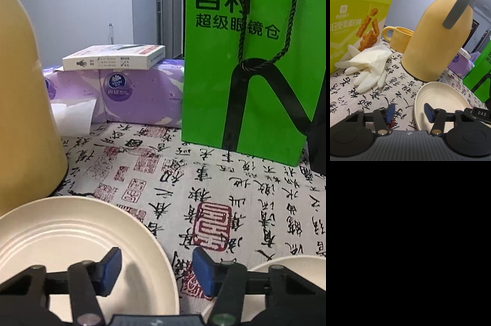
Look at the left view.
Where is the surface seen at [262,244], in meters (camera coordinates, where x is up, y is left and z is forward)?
(-0.075, -0.097, 0.197)

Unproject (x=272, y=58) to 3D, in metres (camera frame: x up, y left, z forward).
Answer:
(0.128, -0.127, 0.230)

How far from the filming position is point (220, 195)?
247 mm

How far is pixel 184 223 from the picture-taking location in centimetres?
21.8

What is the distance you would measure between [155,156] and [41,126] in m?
0.144

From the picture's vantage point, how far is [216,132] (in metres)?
0.311

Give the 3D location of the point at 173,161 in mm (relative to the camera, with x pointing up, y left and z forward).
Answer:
(3, -13, 286)

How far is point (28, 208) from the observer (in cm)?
19.6

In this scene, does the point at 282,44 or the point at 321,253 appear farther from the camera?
the point at 282,44

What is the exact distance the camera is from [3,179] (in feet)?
0.639

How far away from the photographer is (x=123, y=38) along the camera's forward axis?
2.307 metres

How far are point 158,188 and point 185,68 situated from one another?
0.156m

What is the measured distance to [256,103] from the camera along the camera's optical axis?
0.269 metres

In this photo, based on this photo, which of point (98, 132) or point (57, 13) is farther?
point (57, 13)

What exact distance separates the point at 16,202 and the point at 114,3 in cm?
262.3

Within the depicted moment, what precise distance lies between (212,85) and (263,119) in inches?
3.05

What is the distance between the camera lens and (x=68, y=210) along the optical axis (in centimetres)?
20.7

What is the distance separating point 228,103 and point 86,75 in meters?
0.212

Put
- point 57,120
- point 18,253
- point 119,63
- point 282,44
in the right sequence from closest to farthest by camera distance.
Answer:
point 18,253
point 282,44
point 119,63
point 57,120

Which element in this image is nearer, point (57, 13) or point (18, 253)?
point (18, 253)

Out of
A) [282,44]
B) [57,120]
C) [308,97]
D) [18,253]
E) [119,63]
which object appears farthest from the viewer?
[57,120]

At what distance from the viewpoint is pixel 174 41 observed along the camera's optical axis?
3.791 m

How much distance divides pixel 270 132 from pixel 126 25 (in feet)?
8.208
